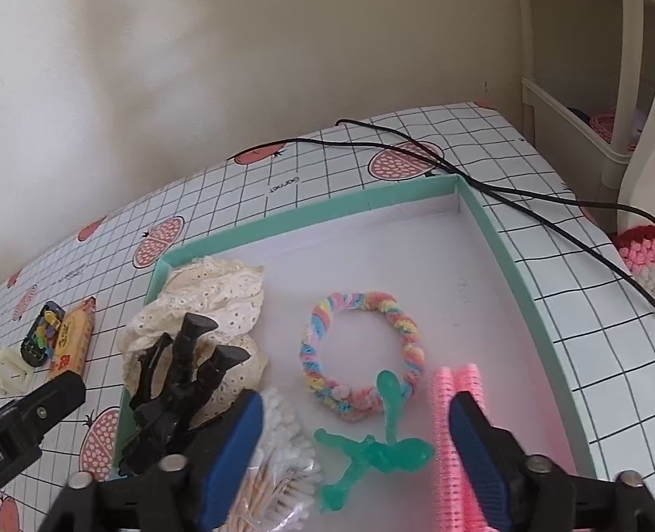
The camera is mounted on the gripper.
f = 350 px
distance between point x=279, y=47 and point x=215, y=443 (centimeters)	43.4
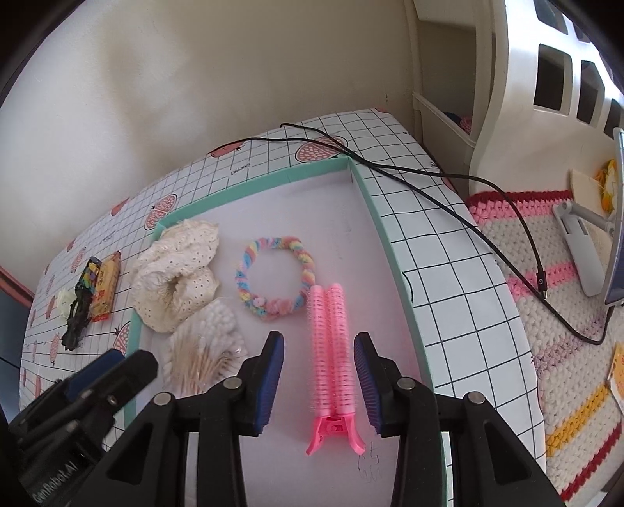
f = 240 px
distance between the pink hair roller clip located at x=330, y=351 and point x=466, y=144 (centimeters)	30.2
